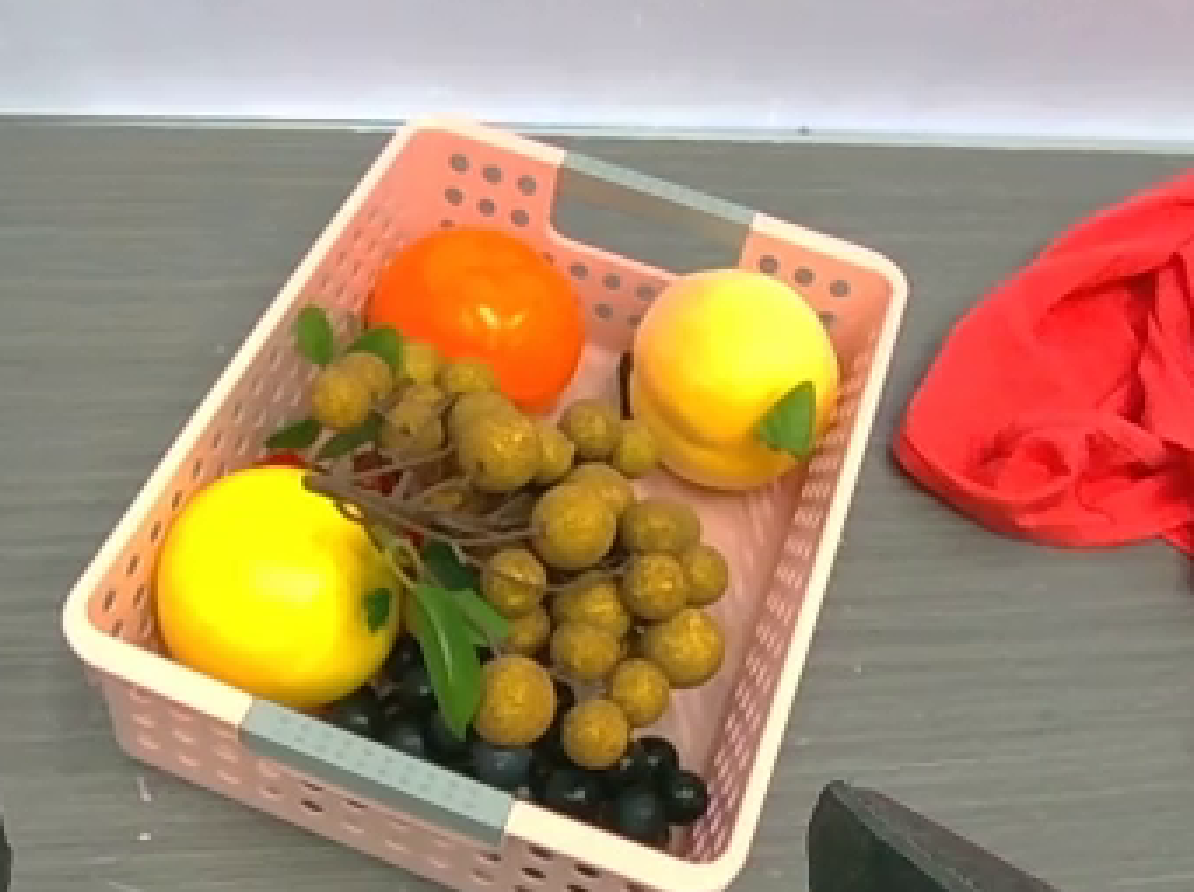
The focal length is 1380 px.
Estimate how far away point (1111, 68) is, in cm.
72.5
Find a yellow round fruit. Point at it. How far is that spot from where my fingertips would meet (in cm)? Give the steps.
Where the fingertips would meet: pixel (405, 806), depth ≈ 14.9 cm
Yellow round fruit: pixel (271, 589), depth ≈ 42.0 cm
Ahead = object depth - fingertip depth = 42.0 - 14.9 = 27.1 cm
Right of the fingertips ≈ -4.5 cm
Down from the fingertips ≈ -3.5 cm
Total distance = √(ahead² + right² + down²) = √(27.1² + (-4.5)² + (-3.5)²) = 27.7 cm
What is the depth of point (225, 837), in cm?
45.6
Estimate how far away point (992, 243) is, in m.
0.673
